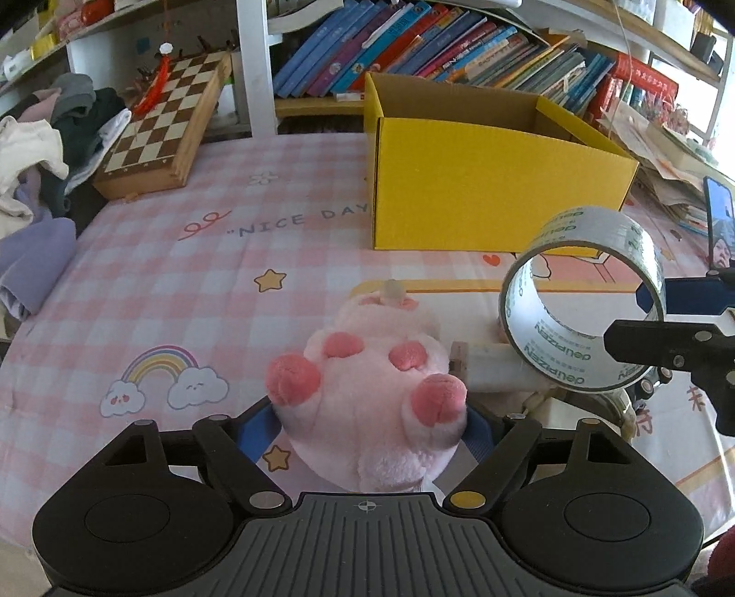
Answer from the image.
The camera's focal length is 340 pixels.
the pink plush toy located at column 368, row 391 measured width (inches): 3
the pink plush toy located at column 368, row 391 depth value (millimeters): 123
